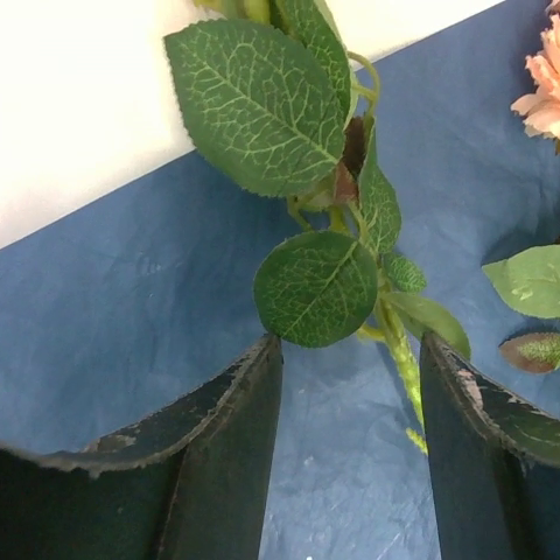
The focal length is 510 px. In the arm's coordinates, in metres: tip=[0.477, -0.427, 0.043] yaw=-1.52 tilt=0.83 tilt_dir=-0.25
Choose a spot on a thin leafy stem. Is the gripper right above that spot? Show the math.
Thin leafy stem: at (399, 343)
Where the gripper would land: (327, 328)
Gap right in the image ≈ 0.020 m
Gap up in the image ≈ -0.004 m
Image right, in the arm's axes = (cos(yaw), sin(yaw)) = (cos(-1.52), sin(-1.52)) = (0.051, -0.999)
Image up, in the arm's axes = (-sin(yaw), cos(yaw)) = (0.999, 0.051)
Move = gap right × image right + gap up × image up = 0.020 × (0.051, -0.999) + (-0.004) × (0.999, 0.051) = (-0.003, -0.020) m
Goal = tip + move = (0.477, -0.427) + (-0.003, -0.020) = (0.474, -0.447) m
Length of the move = √((-0.003)² + (-0.020)²) = 0.02022 m
Lined up (within 0.02 m)? 0.02022 ≥ 0.02, so no
